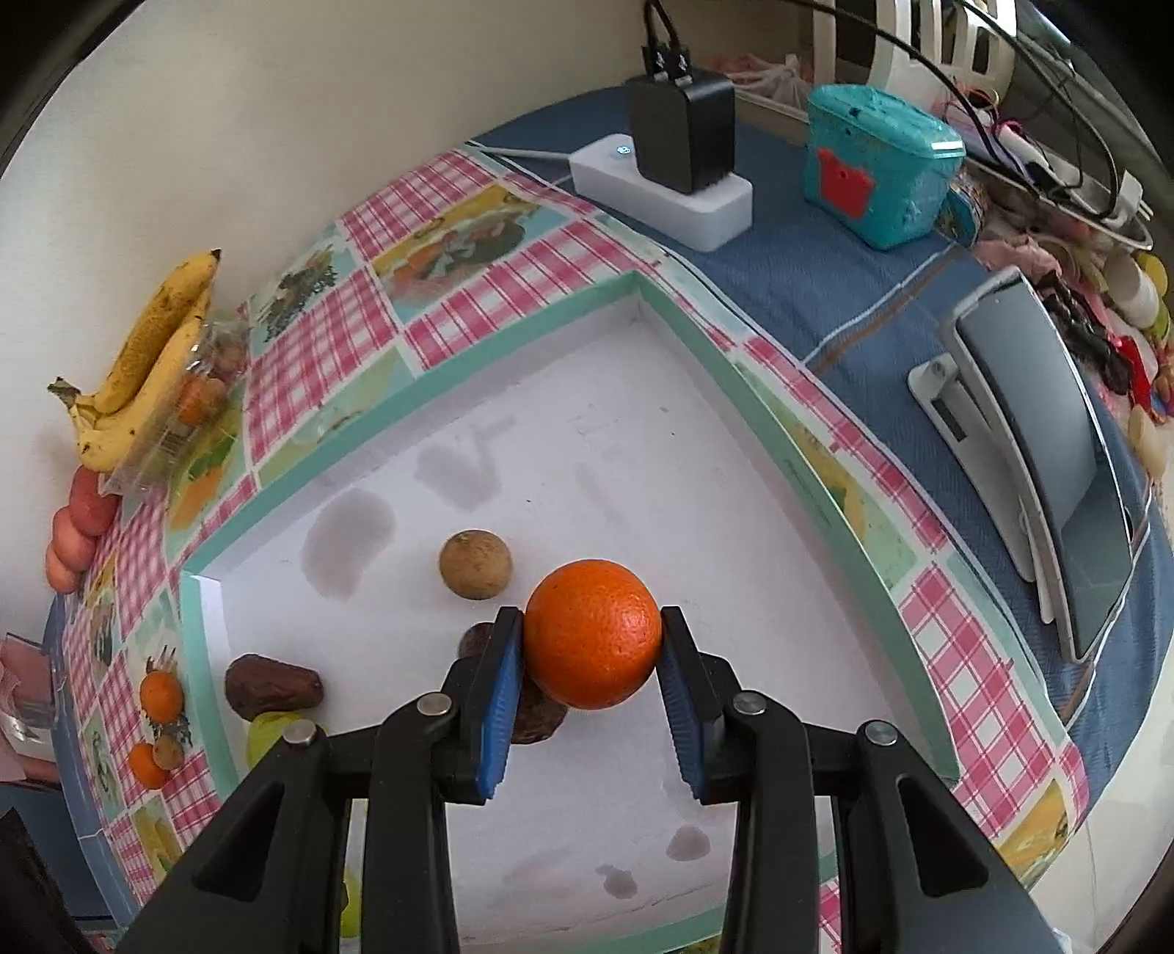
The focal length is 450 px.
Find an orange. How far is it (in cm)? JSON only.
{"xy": [593, 643], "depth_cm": 9.0}
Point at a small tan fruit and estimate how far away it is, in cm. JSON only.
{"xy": [475, 563], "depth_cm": 14.7}
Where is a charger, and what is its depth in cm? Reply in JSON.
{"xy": [678, 132], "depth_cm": 15.2}
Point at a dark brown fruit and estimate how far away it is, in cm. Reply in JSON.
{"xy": [539, 720], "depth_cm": 12.5}
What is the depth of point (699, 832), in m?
0.122
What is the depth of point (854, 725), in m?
0.122
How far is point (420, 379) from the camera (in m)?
0.173
